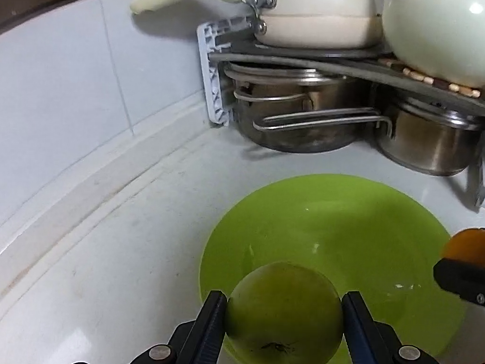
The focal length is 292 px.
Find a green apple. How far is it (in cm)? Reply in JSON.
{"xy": [284, 319], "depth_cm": 9.5}
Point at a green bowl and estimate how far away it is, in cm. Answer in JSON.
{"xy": [334, 228], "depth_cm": 27.1}
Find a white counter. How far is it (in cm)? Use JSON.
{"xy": [50, 280], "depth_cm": 23.2}
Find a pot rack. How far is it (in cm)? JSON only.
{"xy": [358, 68], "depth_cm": 25.8}
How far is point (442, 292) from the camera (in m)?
0.20
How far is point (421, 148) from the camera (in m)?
0.32
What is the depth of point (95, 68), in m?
0.25
